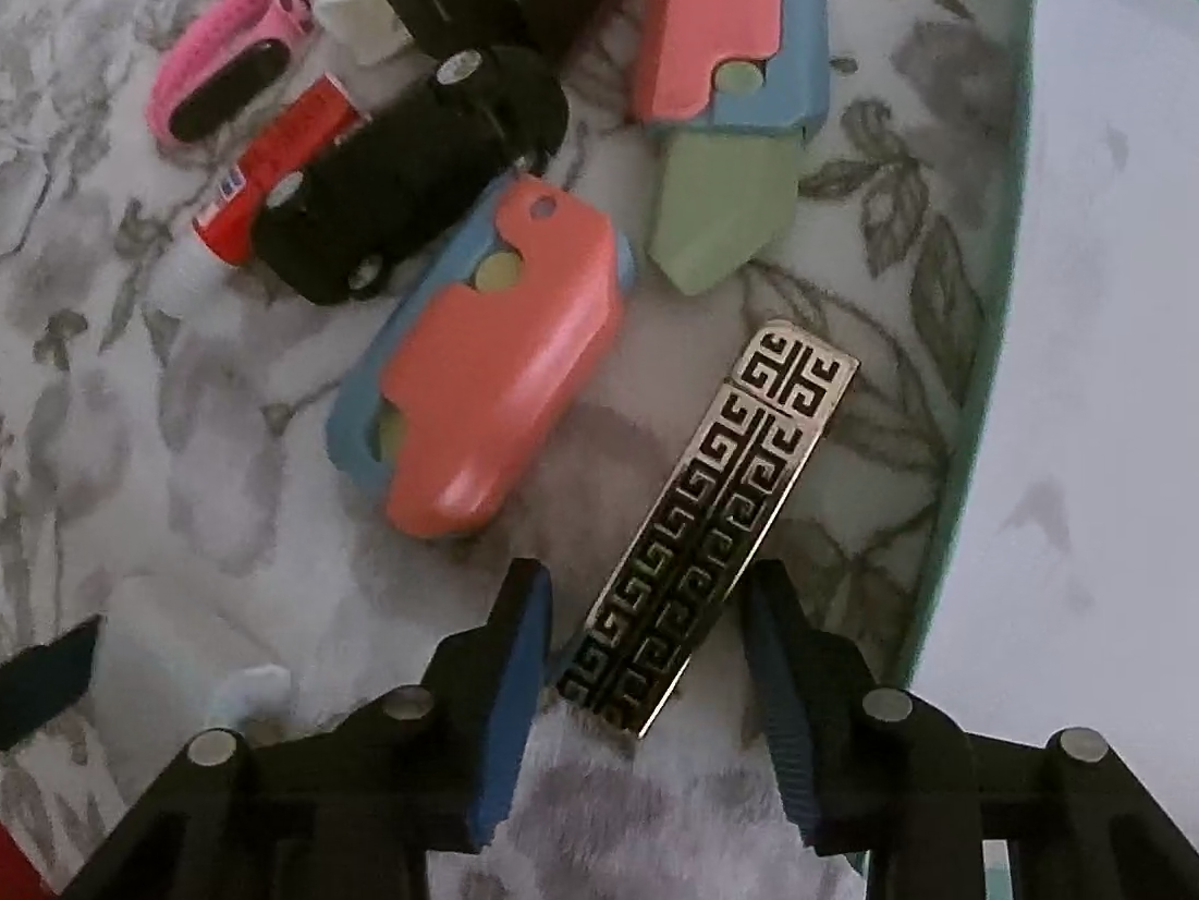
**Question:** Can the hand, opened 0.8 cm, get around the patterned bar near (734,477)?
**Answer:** nope

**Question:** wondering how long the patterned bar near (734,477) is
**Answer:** 7.7 cm

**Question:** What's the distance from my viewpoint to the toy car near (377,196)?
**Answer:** 12.8 cm

